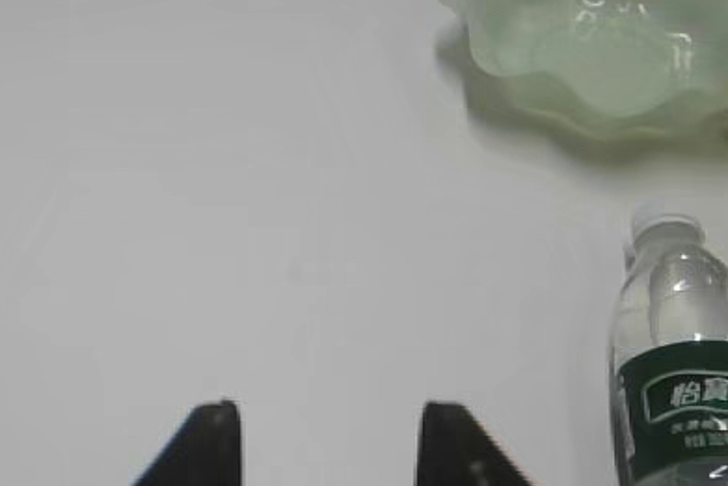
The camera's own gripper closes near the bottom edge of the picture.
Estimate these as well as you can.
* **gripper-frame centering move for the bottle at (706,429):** 0.149 m to the right, 0.127 m down.
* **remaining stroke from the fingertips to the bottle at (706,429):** 0.201 m.
